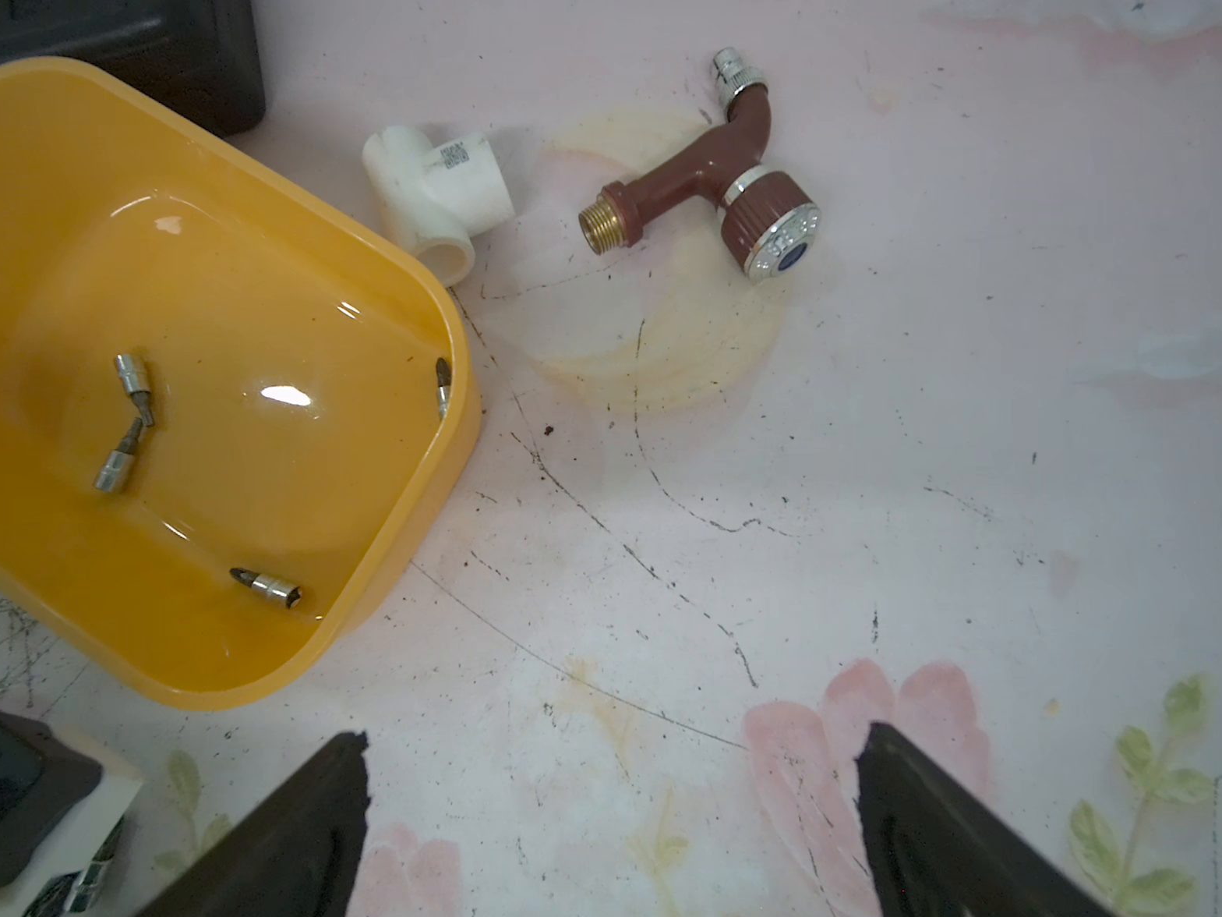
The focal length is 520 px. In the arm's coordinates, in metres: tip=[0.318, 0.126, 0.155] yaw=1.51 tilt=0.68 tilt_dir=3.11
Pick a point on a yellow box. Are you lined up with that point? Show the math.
Yellow box: at (76, 235)
Spot straight below the gripper: (615, 652)
Offset right in the image ≈ -0.265 m
Offset up in the image ≈ 0.179 m
Image right, in the arm's axes = (cos(yaw), sin(yaw)) = (cos(1.51), sin(1.51)) = (0.061, 0.998)
Image up, in the arm's axes = (-sin(yaw), cos(yaw)) = (-0.998, 0.061)
Move = offset right × image right + offset up × image up = -0.265 × (0.061, 0.998) + 0.179 × (-0.998, 0.061) = (-0.195, -0.254) m
Target = tip + move = (0.318, 0.126) + (-0.195, -0.254) = (0.123, -0.128) m
Length of the move = √((-0.195)² + (-0.254)²) = 0.320 m
Lined up (within 0.02 m)? 0.320 ≥ 0.02, so no
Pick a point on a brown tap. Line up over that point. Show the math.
Brown tap: at (767, 209)
Spot straight below the gripper: (615, 652)
Offset right in the image ≈ 0.064 m
Offset up in the image ≈ 0.172 m
Image right, in the arm's axes = (cos(yaw), sin(yaw)) = (cos(1.51), sin(1.51)) = (0.061, 0.998)
Image up, in the arm's axes = (-sin(yaw), cos(yaw)) = (-0.998, 0.061)
Move = offset right × image right + offset up × image up = 0.064 × (0.061, 0.998) + 0.172 × (-0.998, 0.061) = (-0.168, 0.074) m
Target = tip + move = (0.318, 0.126) + (-0.168, 0.074) = (0.150, 0.200) m
Length of the move = √((-0.168)² + 0.074²) = 0.184 m
Lined up to begin with (within 0.02 m)? 0.184 ≥ 0.02, so no
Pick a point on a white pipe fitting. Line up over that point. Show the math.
White pipe fitting: at (439, 186)
Spot straight below the gripper: (615, 652)
Offset right in the image ≈ -0.077 m
Offset up in the image ≈ 0.184 m
Image right, in the arm's axes = (cos(yaw), sin(yaw)) = (cos(1.51), sin(1.51)) = (0.061, 0.998)
Image up, in the arm's axes = (-sin(yaw), cos(yaw)) = (-0.998, 0.061)
Move = offset right × image right + offset up × image up = -0.077 × (0.061, 0.998) + 0.184 × (-0.998, 0.061) = (-0.188, -0.066) m
Target = tip + move = (0.318, 0.126) + (-0.188, -0.066) = (0.130, 0.060) m
Length of the move = √((-0.188)² + (-0.066)²) = 0.199 m
Lined up to begin with (within 0.02 m)? 0.199 ≥ 0.02, so no
